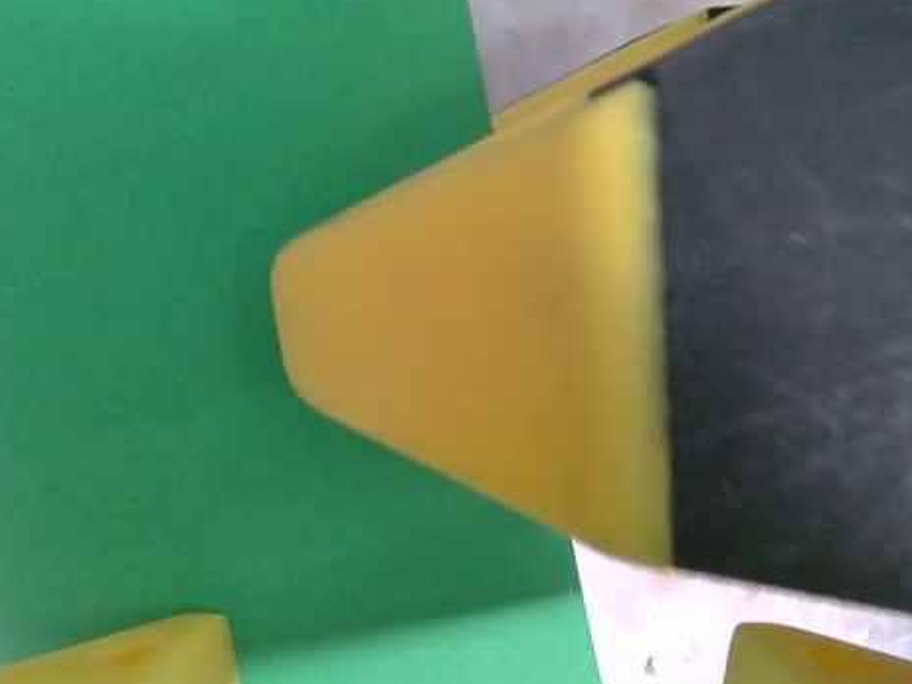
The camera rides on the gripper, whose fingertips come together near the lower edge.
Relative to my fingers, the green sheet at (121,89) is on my left.
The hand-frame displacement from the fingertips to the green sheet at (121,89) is 3.8 cm to the left, 6.3 cm up and 1.5 cm forward.
